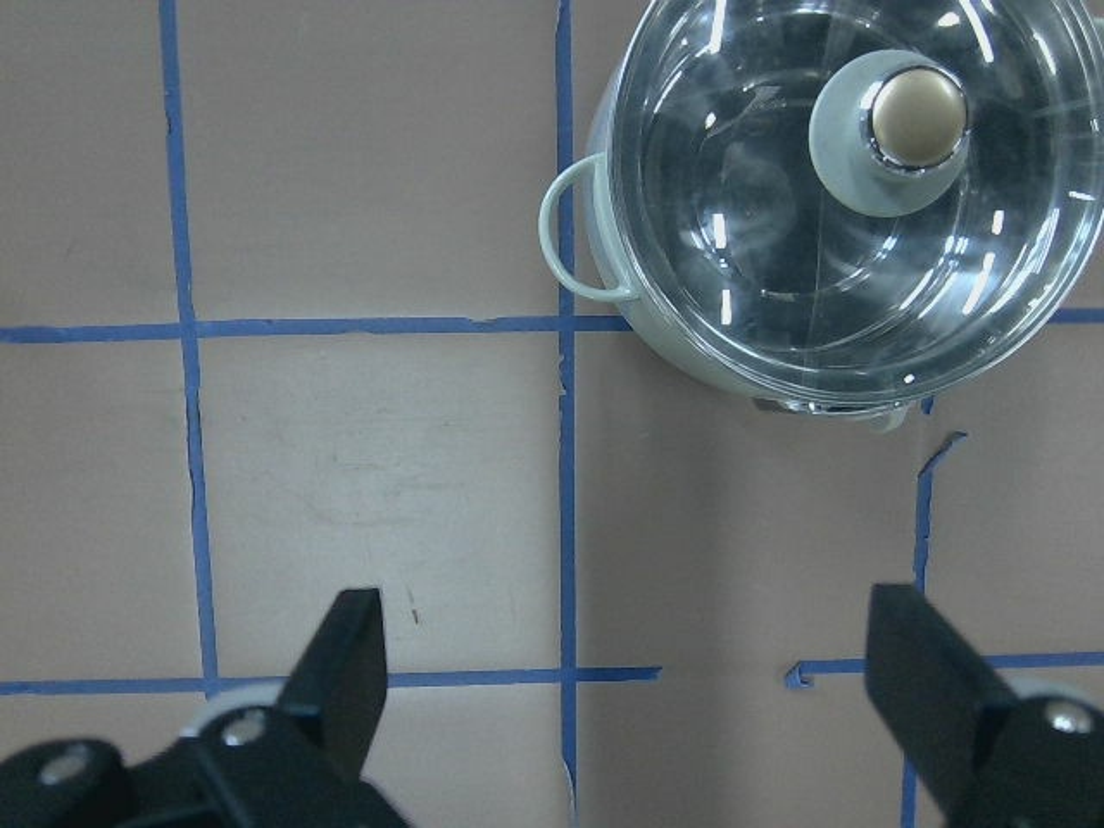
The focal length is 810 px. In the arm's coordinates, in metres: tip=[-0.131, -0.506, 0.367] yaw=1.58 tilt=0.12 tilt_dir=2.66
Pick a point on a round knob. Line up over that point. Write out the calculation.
Round knob: at (918, 116)
Spot straight below the gripper: (564, 416)
Gap right in the picture ≈ 0.134 m
Gap up in the picture ≈ 0.137 m
Picture right, in the arm's axes = (cos(yaw), sin(yaw)) = (cos(1.58), sin(1.58)) = (-0.009, 1.000)
Picture up, in the arm's axes = (-sin(yaw), cos(yaw)) = (-1.000, -0.009)
Move = gap right × picture right + gap up × picture up = 0.134 × (-0.009, 1.000) + 0.137 × (-1.000, -0.009) = (-0.138, 0.133) m
Target = tip + move = (-0.131, -0.506) + (-0.138, 0.133) = (-0.269, -0.373) m
Distance to move = √((-0.138)² + 0.133²) = 0.192 m
Lined up before the move (within 0.02 m)? 0.192 ≥ 0.02, so no
